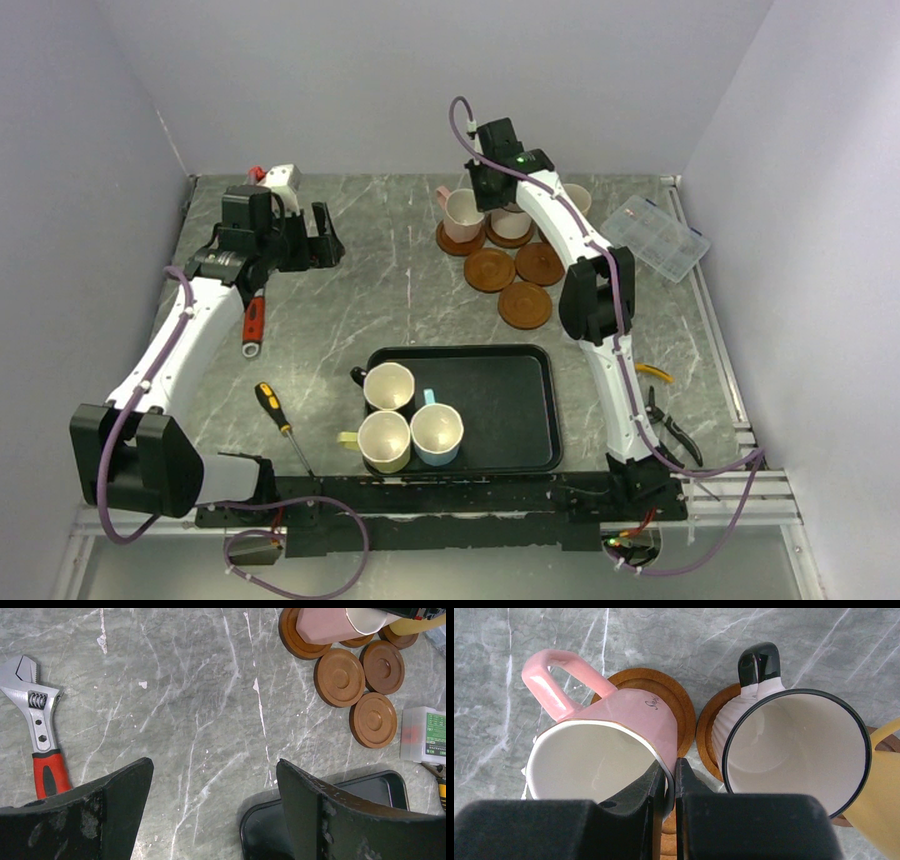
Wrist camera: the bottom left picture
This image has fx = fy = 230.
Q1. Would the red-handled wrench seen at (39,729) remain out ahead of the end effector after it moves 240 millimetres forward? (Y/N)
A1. N.

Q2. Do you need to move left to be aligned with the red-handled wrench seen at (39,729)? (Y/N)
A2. Y.

